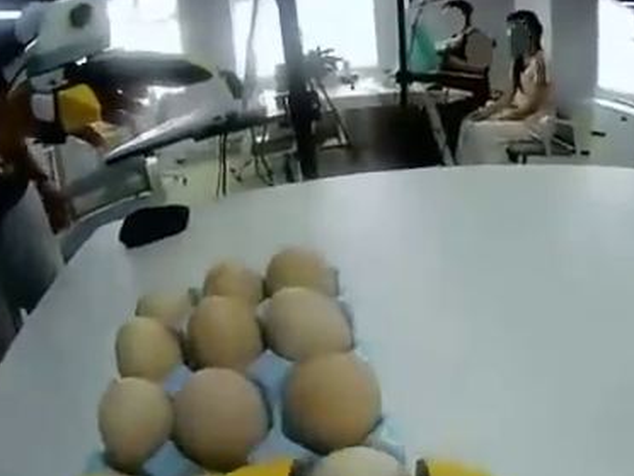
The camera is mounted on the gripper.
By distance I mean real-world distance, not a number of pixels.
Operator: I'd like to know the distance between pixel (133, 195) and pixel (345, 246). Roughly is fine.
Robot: 1.6 meters
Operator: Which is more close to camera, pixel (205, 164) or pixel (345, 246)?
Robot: Pixel (345, 246)
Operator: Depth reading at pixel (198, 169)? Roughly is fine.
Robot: 3.8 meters
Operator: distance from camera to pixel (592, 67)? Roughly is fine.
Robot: 2.9 meters
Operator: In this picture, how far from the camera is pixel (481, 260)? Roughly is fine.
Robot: 0.3 meters
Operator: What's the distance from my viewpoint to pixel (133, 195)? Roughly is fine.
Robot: 1.6 meters
